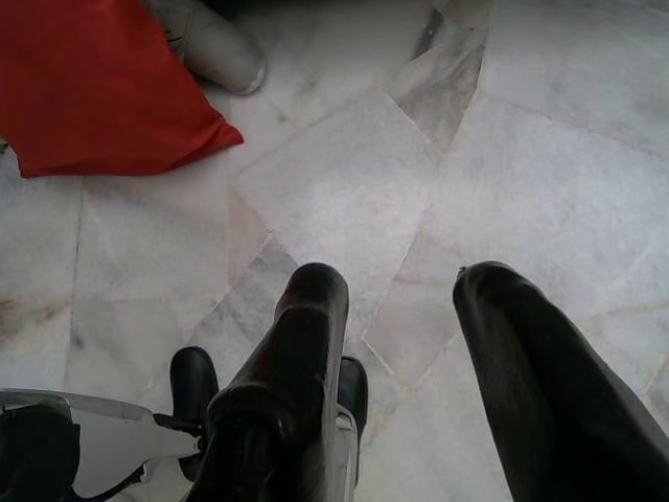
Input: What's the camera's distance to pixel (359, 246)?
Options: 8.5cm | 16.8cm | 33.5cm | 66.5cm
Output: 66.5cm
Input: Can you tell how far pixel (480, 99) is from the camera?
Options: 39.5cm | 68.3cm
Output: 68.3cm
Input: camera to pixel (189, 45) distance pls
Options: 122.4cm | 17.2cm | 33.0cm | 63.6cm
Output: 63.6cm
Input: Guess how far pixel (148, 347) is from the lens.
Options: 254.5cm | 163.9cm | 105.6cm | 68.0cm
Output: 68.0cm
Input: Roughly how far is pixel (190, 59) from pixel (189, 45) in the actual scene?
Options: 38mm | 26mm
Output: 26mm
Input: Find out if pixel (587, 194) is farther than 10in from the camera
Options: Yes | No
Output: Yes
